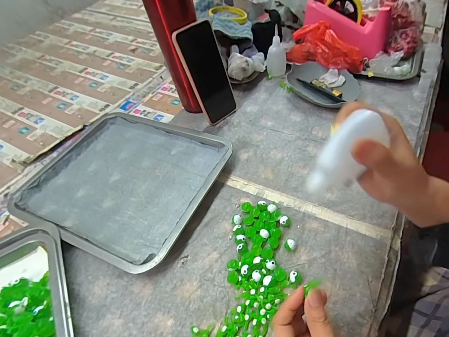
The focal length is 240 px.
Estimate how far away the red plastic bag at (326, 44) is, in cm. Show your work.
Edges: (286, 53), (364, 65)
Actual size ≈ 17.4 cm
Size in the image = √((364 − 286)² + (65 − 53)²) = 79 px
Depth = focal length × actual size ÷ size in the image = 240 × 17.4 ÷ 79 = 52.9 cm
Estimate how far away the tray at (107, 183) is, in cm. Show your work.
Edges: (24, 182), (168, 253)
Actual size ≈ 27.8 cm
Size in the image = √((168 − 24)² + (253 − 182)²) = 161 px
Depth = focal length × actual size ÷ size in the image = 240 × 27.8 ÷ 161 = 41.4 cm
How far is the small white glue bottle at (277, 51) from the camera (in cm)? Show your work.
Edges: (275, 24), (280, 77)
Actual size ≈ 12.2 cm
Size in the image = √((280 − 275)² + (77 − 24)²) = 53 px
Depth = focal length × actual size ÷ size in the image = 240 × 12.2 ÷ 53 = 55.2 cm
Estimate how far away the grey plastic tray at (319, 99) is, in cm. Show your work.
Edges: (286, 75), (359, 94)
Actual size ≈ 16.4 cm
Size in the image = √((359 − 286)² + (94 − 75)²) = 75 px
Depth = focal length × actual size ÷ size in the image = 240 × 16.4 ÷ 75 = 52.5 cm
